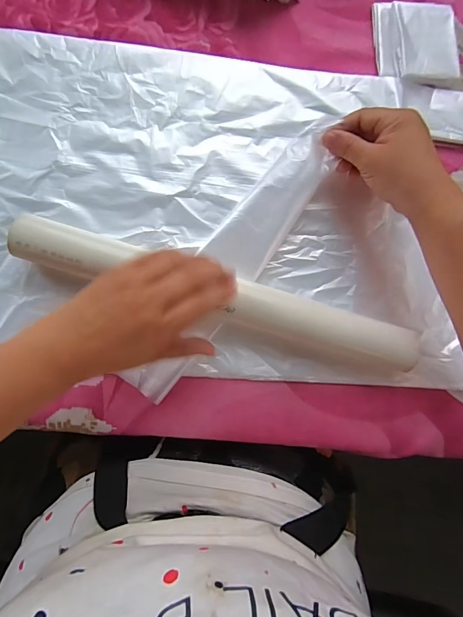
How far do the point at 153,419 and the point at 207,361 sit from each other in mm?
74

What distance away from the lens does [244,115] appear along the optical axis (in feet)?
1.12

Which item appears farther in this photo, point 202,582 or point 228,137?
point 228,137

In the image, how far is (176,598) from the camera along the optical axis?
0.661ft

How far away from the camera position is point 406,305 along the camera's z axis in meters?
0.36

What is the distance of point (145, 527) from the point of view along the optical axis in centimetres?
28.5

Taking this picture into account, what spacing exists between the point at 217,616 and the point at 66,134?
1.235 ft

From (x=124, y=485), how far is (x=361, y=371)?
9.55 inches

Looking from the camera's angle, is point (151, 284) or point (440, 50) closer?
point (151, 284)

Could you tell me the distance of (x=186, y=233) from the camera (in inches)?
13.19

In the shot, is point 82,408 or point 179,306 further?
point 82,408

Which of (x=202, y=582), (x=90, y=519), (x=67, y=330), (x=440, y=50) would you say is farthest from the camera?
(x=440, y=50)

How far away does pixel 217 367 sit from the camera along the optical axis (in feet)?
1.10

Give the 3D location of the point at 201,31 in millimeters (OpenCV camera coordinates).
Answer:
(-30, -277, 346)

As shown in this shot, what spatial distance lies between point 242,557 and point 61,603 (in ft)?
0.34

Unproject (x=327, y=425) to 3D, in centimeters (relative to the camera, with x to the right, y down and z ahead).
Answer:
(9.2, 11.2, 35.0)

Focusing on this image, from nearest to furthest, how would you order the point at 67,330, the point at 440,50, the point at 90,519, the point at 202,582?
the point at 202,582
the point at 67,330
the point at 90,519
the point at 440,50

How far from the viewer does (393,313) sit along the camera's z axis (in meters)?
0.36

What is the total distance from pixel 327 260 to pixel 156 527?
0.27 metres

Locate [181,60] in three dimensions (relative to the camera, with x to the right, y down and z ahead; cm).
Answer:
(-4.8, -23.9, 33.5)

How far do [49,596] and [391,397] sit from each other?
0.31m

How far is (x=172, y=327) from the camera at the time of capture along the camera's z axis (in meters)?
0.24

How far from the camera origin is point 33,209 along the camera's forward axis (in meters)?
0.32
